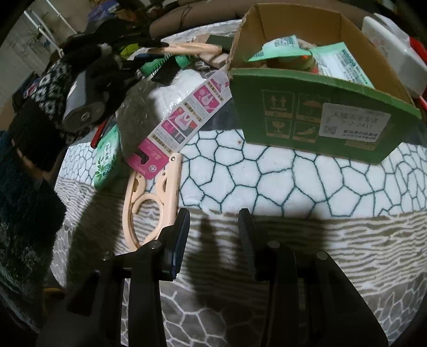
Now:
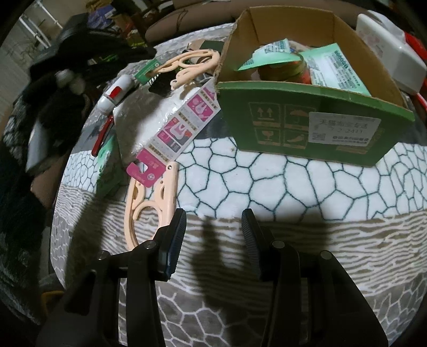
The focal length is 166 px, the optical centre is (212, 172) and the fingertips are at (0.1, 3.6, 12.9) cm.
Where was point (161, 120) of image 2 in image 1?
[165, 111]
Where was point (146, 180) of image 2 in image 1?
[147, 171]
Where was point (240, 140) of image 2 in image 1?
[248, 132]
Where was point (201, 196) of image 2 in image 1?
[206, 189]
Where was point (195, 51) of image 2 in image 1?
[200, 44]
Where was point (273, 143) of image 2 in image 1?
[282, 135]
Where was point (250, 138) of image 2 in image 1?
[259, 130]
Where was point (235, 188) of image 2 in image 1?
[242, 181]
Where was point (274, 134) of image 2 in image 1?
[284, 125]
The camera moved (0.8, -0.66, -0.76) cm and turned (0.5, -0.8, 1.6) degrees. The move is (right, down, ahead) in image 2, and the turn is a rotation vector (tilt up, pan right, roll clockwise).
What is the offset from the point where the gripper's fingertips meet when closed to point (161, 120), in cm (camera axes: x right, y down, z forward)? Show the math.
In image 1: (165, 111)
Lens distortion: small
With the camera's turn undone = (165, 111) rotated by (-0.5, 0.8, -1.6) degrees = (166, 114)
Shift in y = 114 - 120 = -6 px, too small to triangulate
Depth by eye ≈ 21.4 cm
Right of the camera ≈ -7.0 cm
Down from the camera ≈ -7.1 cm
From the fingertips = (right, down, depth) - fingertips = (-7.0, -7.1, 21.4) - (0.1, 3.6, 12.9) = (-7.1, -10.7, 8.5) cm
Is that point where the fingertips would close? no
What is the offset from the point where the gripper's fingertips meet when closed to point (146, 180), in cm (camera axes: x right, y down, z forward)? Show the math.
In image 1: (147, 171)
Lens distortion: small
With the camera's turn undone = (147, 171) rotated by (-0.5, 0.8, -1.6) degrees = (150, 174)
Shift in y = 174 - 180 = -6 px, too small to triangulate
Depth by eye ≈ 19.2 cm
Right of the camera ≈ -8.1 cm
Down from the camera ≈ 1.0 cm
From the fingertips = (right, down, depth) - fingertips = (-8.1, 1.0, 19.2) - (0.1, 3.6, 12.9) = (-8.2, -2.6, 6.3) cm
Is that point where the fingertips would close? no
